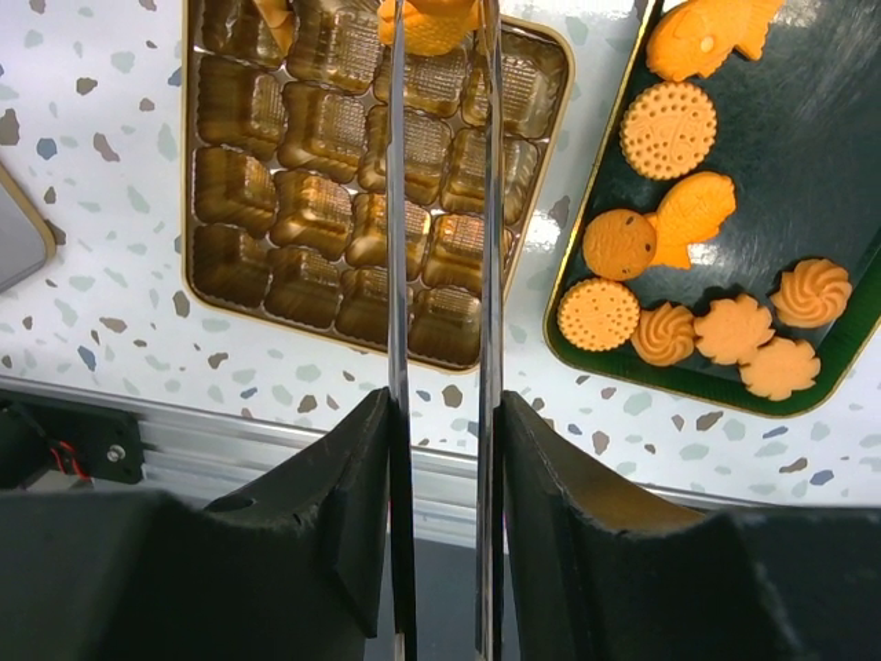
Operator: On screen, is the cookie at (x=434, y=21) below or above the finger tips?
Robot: Above.
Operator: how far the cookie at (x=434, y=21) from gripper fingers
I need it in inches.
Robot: About 6.0 inches.
